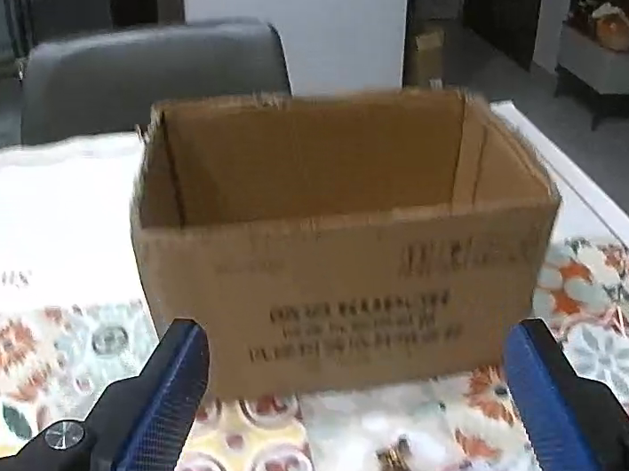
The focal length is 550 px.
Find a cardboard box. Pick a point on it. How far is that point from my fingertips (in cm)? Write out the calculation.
Where the fingertips would meet: at (356, 330), depth ≈ 13.1 cm
Cardboard box: at (365, 239), depth ≈ 27.1 cm
Forward = object depth − fingertip depth = 27.1 − 13.1 = 14.0 cm
Right of the fingertips ≈ 0.4 cm
Down from the fingertips ≈ -0.9 cm
Straight-line distance = √(forward² + right² + down²) = √(14.0² + 0.4² + (-0.9)²) = 14.0 cm
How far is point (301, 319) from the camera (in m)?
0.297
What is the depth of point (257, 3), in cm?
133.1
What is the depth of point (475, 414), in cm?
33.9
